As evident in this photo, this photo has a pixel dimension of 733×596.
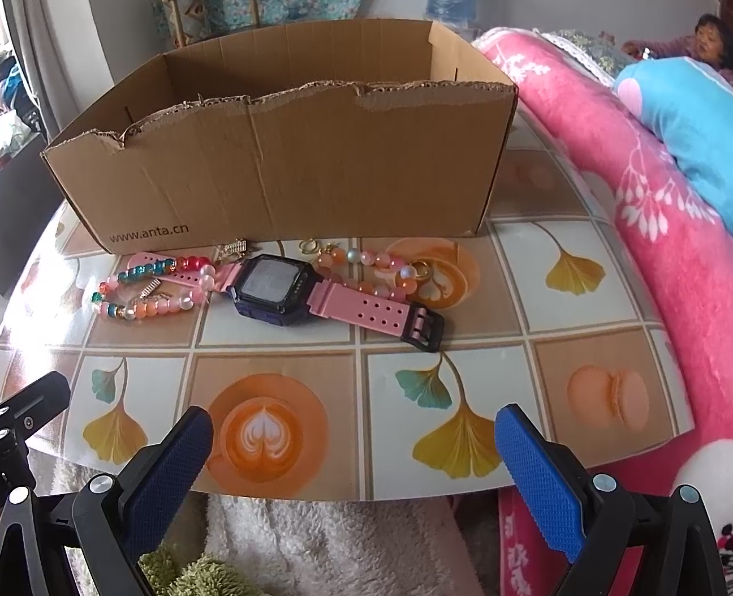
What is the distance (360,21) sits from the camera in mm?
302

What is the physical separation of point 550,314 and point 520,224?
0.075 meters

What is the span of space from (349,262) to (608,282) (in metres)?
0.175

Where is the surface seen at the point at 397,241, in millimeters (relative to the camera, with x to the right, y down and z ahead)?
(20, -36, 223)

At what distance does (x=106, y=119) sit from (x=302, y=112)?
0.234m

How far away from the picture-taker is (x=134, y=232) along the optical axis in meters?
0.213

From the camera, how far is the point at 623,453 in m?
0.133

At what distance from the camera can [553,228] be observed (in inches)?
8.83

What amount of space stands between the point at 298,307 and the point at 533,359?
0.424 feet

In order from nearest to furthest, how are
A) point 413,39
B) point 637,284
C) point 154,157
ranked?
point 154,157 → point 637,284 → point 413,39

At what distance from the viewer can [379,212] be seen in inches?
8.21

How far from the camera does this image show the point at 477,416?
154mm

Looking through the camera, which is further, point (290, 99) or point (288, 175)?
point (288, 175)

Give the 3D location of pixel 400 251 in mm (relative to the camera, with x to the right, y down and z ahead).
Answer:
(22, -29, 218)

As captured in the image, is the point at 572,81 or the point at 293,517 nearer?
the point at 293,517

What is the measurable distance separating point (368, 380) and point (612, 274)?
0.183m

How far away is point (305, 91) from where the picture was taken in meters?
0.141

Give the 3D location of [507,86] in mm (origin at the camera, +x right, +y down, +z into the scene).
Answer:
(70, -105, 139)

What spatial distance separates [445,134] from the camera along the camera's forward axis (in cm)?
16.3

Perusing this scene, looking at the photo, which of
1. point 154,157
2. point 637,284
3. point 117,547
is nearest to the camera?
point 117,547

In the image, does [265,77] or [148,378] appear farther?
[265,77]

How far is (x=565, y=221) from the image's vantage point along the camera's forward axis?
22.8cm

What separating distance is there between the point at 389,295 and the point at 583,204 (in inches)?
7.46
